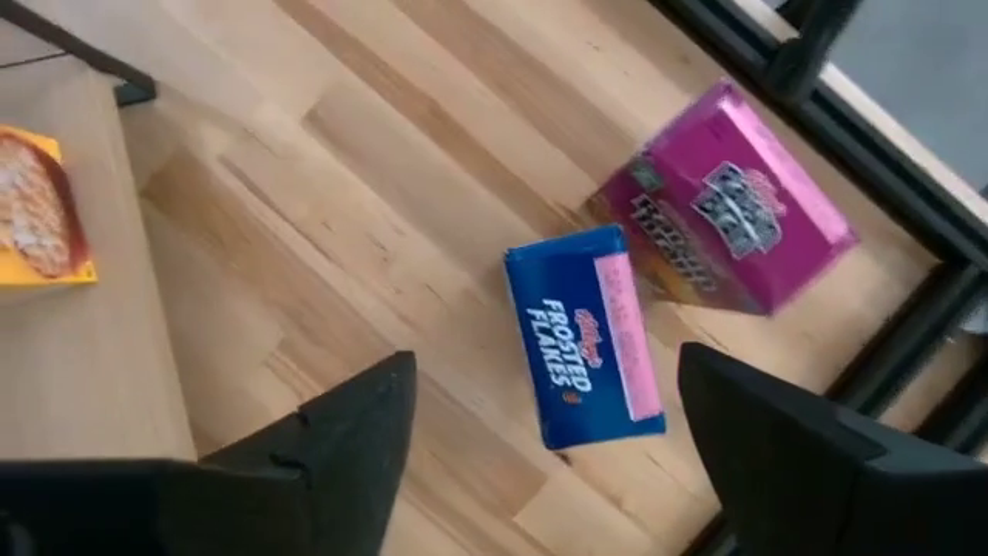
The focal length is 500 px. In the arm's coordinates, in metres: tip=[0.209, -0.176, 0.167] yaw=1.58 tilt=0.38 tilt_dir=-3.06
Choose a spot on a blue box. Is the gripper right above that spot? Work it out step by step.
Blue box: pixel (587, 355)
Where the gripper would land: (542, 338)
Offset right in the picture ≈ 0.014 m
Offset up in the picture ≈ -0.005 m
Picture right, in the arm's axes = (cos(yaw), sin(yaw)) = (cos(1.58), sin(1.58)) = (-0.009, 1.000)
Picture up, in the arm's axes = (-sin(yaw), cos(yaw)) = (-1.000, -0.009)
Move = offset right × picture right + offset up × picture up = 0.014 × (-0.009, 1.000) + (-0.005) × (-1.000, -0.009) = (0.005, 0.014) m
Goal = tip + move = (0.209, -0.176) + (0.005, 0.014) = (0.214, -0.162) m
Distance to move = √(0.005² + 0.014²) = 0.015 m
Lined up (within 0.02 m)? 0.015 < 0.02, so yes
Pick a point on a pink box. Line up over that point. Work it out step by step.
Pink box: pixel (726, 201)
Where the gripper would land: (542, 338)
Offset right in the picture ≈ 0.059 m
Offset up in the picture ≈ 0.045 m
Picture right, in the arm's axes = (cos(yaw), sin(yaw)) = (cos(1.58), sin(1.58)) = (-0.009, 1.000)
Picture up, in the arm's axes = (-sin(yaw), cos(yaw)) = (-1.000, -0.009)
Move = offset right × picture right + offset up × picture up = 0.059 × (-0.009, 1.000) + 0.045 × (-1.000, -0.009) = (-0.046, 0.059) m
Goal = tip + move = (0.209, -0.176) + (-0.046, 0.059) = (0.163, -0.117) m
Distance to move = √((-0.046)² + 0.059²) = 0.075 m
Lined up already (within 0.02 m)? 0.075 ≥ 0.02, so no
